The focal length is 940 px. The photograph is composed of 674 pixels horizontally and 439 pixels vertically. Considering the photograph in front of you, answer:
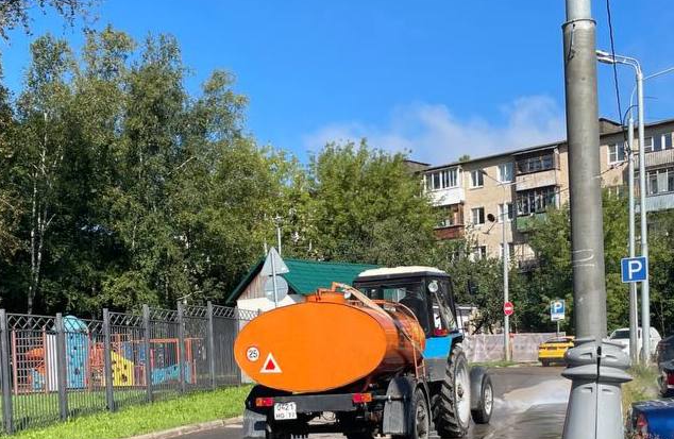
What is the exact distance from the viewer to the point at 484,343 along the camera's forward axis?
182 ft

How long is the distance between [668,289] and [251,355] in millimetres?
45515

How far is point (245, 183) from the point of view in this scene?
159 feet

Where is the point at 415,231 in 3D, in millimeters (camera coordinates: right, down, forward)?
(5523, 828, 66708)

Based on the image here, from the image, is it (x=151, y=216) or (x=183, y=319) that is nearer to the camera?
(x=183, y=319)

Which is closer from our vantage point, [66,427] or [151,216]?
[66,427]

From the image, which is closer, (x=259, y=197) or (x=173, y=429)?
(x=173, y=429)

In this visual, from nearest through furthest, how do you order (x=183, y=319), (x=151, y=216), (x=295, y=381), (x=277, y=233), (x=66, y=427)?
(x=295, y=381), (x=66, y=427), (x=183, y=319), (x=151, y=216), (x=277, y=233)

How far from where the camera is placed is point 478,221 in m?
76.7

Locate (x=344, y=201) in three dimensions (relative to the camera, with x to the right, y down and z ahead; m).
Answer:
(0.59, -1.35, 70.51)

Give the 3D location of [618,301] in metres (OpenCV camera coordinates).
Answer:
(15.95, 4.64, 53.55)

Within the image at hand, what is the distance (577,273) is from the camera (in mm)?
7210

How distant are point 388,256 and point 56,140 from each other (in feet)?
78.9

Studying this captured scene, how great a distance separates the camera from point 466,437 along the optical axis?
51.5 feet

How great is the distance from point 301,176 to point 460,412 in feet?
189

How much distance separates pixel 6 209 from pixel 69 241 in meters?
9.80

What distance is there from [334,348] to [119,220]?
3426 centimetres

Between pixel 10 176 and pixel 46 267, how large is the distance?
260 inches

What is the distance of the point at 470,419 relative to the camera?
56.7ft

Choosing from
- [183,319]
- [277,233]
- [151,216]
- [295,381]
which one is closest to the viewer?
[295,381]

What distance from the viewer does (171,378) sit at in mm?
23974

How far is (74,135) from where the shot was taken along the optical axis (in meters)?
43.2

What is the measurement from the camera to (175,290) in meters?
46.2
